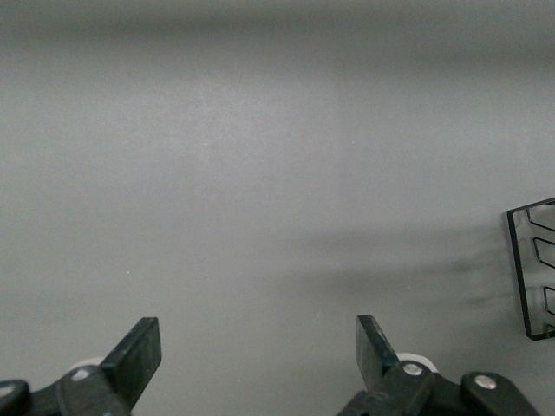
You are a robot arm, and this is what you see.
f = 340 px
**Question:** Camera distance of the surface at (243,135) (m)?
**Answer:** 0.526

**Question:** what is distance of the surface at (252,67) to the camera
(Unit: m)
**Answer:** 0.512

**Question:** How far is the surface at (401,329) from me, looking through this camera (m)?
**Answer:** 0.563

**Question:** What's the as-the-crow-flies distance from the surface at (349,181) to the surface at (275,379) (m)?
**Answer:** 0.361

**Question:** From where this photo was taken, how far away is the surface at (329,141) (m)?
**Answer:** 0.525

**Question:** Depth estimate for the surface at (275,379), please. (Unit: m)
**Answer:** 0.579

